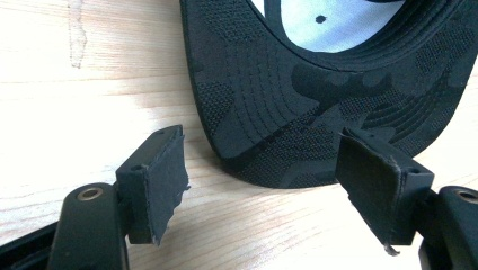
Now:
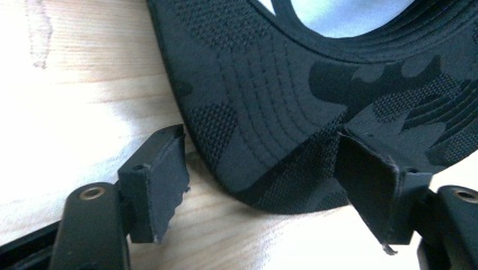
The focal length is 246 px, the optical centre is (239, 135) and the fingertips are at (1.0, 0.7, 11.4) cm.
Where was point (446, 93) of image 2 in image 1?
[396, 104]
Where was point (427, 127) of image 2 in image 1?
[381, 129]
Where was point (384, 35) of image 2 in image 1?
[352, 54]
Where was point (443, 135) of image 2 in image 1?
[394, 138]
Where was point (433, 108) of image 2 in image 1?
[386, 114]
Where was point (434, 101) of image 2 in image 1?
[386, 109]
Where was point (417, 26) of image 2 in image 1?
[376, 50]
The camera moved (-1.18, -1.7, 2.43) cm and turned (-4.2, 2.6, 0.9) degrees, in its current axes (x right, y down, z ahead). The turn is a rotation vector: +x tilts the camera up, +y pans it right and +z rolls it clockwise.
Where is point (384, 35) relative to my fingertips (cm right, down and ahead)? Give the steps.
In image 1: (352, 54)
Lens distortion: small
With the camera's turn undone = (352, 54) rotated by (4.2, -2.6, -0.9) degrees = (340, 34)
Parallax in x = 340 - 384 = -44 px
Pixels from centre = 340 - 239 = 101 px
Depth = (focal length · move right - pixels from centre · move ahead) / parallax = (246 · (-1.18) - 101 · 2.43) / (-44) = (-290.28 - 245.43) / (-44) = -535.71 / (-44) = 12.2 cm
Right of the camera = (x - centre x) · depth / focal length = (384 - 239) · 12.2 / 246 = 7.2 cm
Down from the camera = (y - centre y) · depth / focal length = (35 - 135) · 12.2 / 246 = -5.0 cm
Offset = (right, down, depth) - fingertips = (7.2, -5.0, 12.2) - (1.0, 0.7, 11.4) = (6.2, -5.7, 0.8) cm
Between the fingers? no
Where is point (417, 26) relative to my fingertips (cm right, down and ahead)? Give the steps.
In image 1: (376, 50)
Lens distortion: small
With the camera's turn undone = (376, 50) rotated by (4.2, -2.6, -0.9) degrees = (364, 29)
Parallax in x = 364 - 417 = -53 px
Pixels from centre = 364 - 239 = 125 px
Depth = (focal length · move right - pixels from centre · move ahead) / parallax = (246 · (-1.18) - 125 · 2.43) / (-53) = (-290.28 - 303.75) / (-53) = -594.03 / (-53) = 11.2 cm
Right of the camera = (x - centre x) · depth / focal length = (417 - 239) · 11.2 / 246 = 8.1 cm
Down from the camera = (y - centre y) · depth / focal length = (26 - 135) · 11.2 / 246 = -5.0 cm
Offset = (right, down, depth) - fingertips = (8.1, -5.0, 11.2) - (1.0, 0.7, 11.4) = (7.1, -5.7, -0.2) cm
Between the fingers? no
